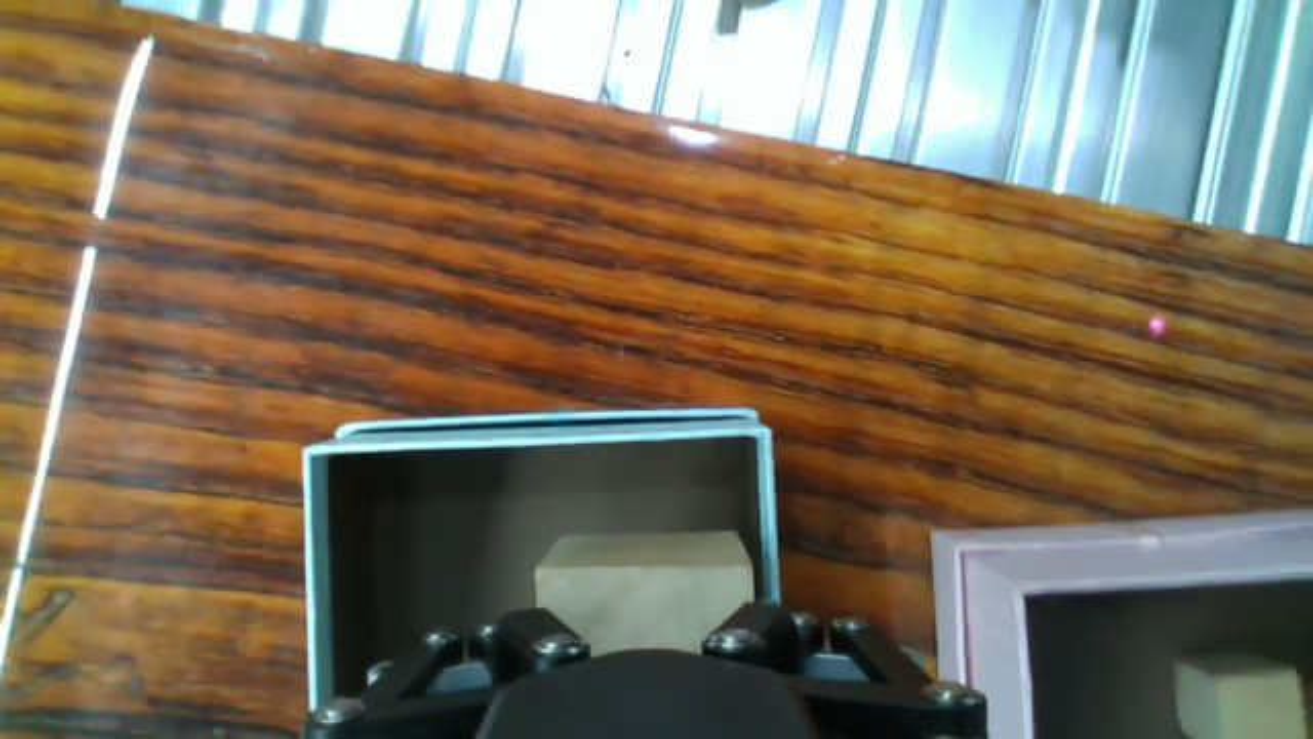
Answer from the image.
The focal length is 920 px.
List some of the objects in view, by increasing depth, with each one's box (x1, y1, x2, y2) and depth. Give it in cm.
pink box: [931, 511, 1313, 739], 30.7 cm
light blue box: [304, 409, 780, 708], 35.4 cm

